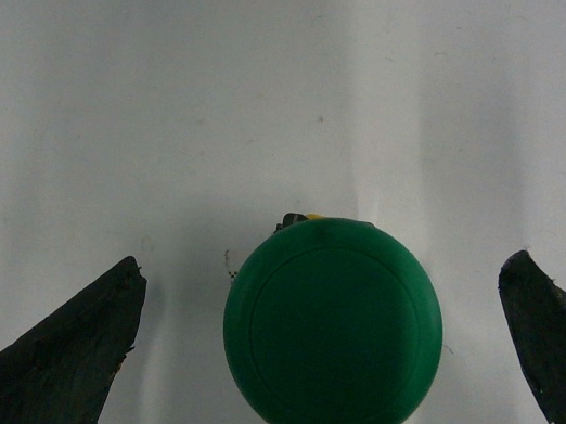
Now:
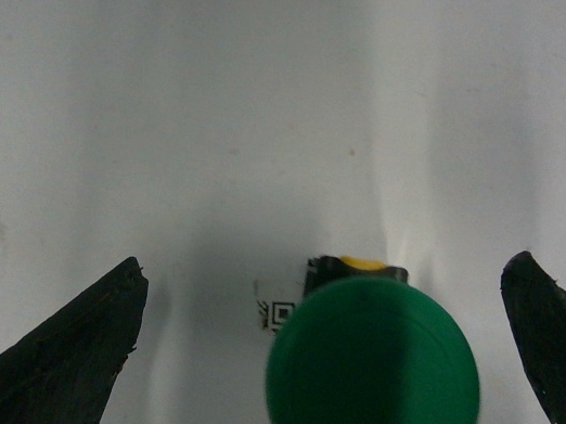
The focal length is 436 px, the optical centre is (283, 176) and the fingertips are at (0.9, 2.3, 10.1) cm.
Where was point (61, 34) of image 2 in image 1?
[18, 7]
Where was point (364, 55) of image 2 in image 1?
[331, 22]
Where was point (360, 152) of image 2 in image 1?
[329, 119]
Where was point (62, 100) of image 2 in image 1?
[22, 76]
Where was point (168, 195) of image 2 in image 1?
[135, 168]
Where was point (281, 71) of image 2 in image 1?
[247, 41]
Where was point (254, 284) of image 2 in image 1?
[225, 255]
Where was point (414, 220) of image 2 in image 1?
[386, 185]
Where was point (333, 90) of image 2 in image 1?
[300, 58]
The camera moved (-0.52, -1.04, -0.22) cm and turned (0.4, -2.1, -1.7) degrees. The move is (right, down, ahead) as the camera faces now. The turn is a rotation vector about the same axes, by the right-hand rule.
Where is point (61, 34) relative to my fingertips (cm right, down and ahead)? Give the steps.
Same point in image 1: (18, 7)
Lens distortion: small
Without the rotation = (18, 7) rotated by (-0.4, 2.1, 1.7) degrees = (45, 7)
Shift in y = 7 − 34 = -27 px
Pixels from centre = 7 − 176 = -169 px
Depth = (focal length × move down − pixels from centre × move ahead) ÷ shift = (436 × (-1.04) − (-169) × (-0.22)) ÷ (-27) = (-453.44 − 37.18) ÷ (-27) = -490.62 ÷ (-27) = 18.2 cm
Right of the camera = (x − centre x) × depth ÷ focal length = (61 − 283) × 18.2 ÷ 436 = -9.3 cm
Down from the camera = (y − centre y) × depth ÷ focal length = (34 − 176) × 18.2 ÷ 436 = -5.9 cm
Offset = (right, down, depth) − fingertips = (-9.3, -5.9, 18.2) − (0.9, 2.3, 10.1) = (-10.2, -8.2, 8.1) cm
Between the fingers? no
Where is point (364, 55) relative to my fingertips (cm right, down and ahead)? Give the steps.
Same point in image 1: (331, 22)
Lens distortion: small
Without the rotation = (331, 22) rotated by (-0.4, 2.1, 1.7) degrees = (352, 26)
Shift in y = 26 − 55 = -29 px
Pixels from centre = 26 − 176 = -150 px
Depth = (focal length × move down − pixels from centre × move ahead) ÷ shift = (436 × (-1.04) − (-150) × (-0.22)) ÷ (-29) = (-453.44 − 33) ÷ (-29) = -486.44 ÷ (-29) = 16.8 cm
Right of the camera = (x − centre x) × depth ÷ focal length = (364 − 283) × 16.8 ÷ 436 = 3.1 cm
Down from the camera = (y − centre y) × depth ÷ focal length = (55 − 176) × 16.8 ÷ 436 = -4.7 cm
Offset = (right, down, depth) − fingertips = (3.1, -4.7, 16.8) − (0.9, 2.3, 10.1) = (2.2, -7.0, 6.7) cm
Between the fingers? no
